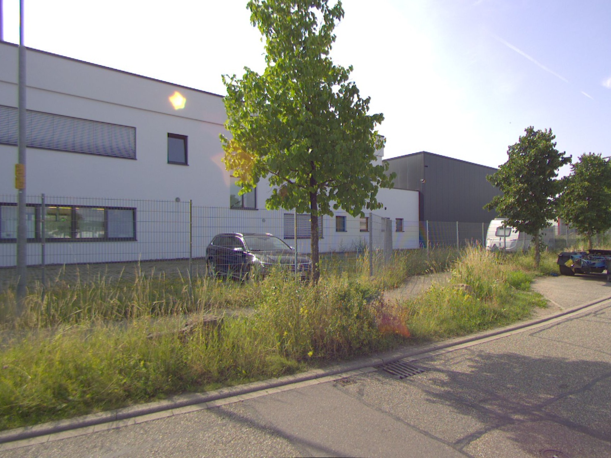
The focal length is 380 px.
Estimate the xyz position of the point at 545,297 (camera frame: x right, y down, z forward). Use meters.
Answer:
(5.95, 1.64, 8.99)

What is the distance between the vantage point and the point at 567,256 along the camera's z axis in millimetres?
13816

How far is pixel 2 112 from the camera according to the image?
53.4 ft

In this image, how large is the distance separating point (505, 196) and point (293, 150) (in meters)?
13.5

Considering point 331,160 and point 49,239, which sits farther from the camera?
point 49,239

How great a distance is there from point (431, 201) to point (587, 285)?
23.2 meters

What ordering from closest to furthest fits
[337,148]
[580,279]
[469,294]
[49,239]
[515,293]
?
[337,148] → [469,294] → [515,293] → [580,279] → [49,239]

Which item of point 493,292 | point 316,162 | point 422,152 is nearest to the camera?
point 316,162

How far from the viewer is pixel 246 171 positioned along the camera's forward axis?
505cm

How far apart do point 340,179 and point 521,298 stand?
566 cm

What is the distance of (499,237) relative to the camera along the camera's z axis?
26.4 meters

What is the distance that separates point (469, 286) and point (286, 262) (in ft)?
13.9

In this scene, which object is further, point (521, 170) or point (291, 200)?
point (521, 170)

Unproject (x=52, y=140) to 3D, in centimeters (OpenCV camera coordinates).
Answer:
(-1117, -377, 1727)

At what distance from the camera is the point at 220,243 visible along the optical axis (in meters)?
8.37

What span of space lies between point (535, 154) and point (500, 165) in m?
1.31

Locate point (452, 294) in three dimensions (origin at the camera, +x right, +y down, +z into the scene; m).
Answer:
(3.01, 1.28, 7.54)

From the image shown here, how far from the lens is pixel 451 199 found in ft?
117

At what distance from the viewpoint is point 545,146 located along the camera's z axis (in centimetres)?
1473

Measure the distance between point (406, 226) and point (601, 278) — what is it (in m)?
19.7

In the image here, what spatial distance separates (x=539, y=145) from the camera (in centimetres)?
1438

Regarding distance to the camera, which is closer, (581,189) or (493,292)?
(493,292)

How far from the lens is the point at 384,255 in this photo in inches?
525
